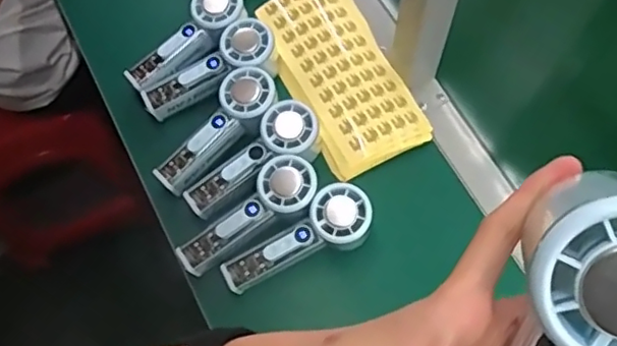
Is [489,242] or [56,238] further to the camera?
[56,238]

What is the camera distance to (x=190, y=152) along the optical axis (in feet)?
2.038

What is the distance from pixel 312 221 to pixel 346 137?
11.1 cm

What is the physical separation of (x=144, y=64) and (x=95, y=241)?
75.3cm

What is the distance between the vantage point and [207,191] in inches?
23.79

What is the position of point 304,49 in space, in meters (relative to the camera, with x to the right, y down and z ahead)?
(-0.004, -0.139, 0.678)

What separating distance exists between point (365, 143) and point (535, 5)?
1.135 meters

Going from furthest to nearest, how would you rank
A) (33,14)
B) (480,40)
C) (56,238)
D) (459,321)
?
(480,40), (56,238), (33,14), (459,321)

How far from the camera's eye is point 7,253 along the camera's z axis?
4.439 ft

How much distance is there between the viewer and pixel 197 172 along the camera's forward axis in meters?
0.629

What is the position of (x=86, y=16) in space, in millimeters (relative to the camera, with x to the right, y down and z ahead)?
(-283, -199, 767)

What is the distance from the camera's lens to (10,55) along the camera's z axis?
2.723 ft

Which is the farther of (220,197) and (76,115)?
(76,115)

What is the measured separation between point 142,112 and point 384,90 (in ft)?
0.877

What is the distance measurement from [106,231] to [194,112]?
73.1 centimetres

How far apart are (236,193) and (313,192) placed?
89 millimetres

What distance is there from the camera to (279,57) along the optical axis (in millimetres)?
681

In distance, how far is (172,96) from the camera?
2.126ft

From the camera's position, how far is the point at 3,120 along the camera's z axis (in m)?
0.943

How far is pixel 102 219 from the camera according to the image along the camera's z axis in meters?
1.289

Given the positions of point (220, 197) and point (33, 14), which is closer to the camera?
point (220, 197)

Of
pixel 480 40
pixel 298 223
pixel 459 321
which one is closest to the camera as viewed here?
pixel 459 321

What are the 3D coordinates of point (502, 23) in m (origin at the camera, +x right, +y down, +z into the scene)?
(0.526, -0.404, 1.632)
